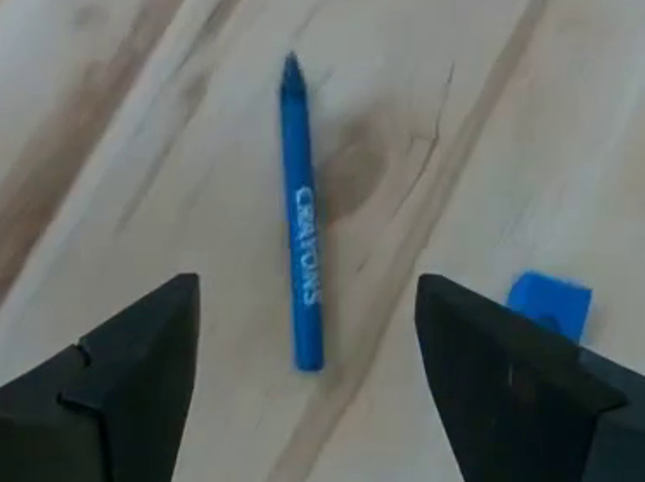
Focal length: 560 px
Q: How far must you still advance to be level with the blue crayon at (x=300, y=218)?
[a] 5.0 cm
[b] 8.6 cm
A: a
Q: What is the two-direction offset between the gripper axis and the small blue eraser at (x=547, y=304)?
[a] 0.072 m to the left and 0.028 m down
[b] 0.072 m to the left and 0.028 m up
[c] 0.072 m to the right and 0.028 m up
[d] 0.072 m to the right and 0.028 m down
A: d
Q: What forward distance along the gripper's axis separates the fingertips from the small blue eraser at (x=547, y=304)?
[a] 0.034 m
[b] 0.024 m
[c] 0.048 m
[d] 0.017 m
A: c
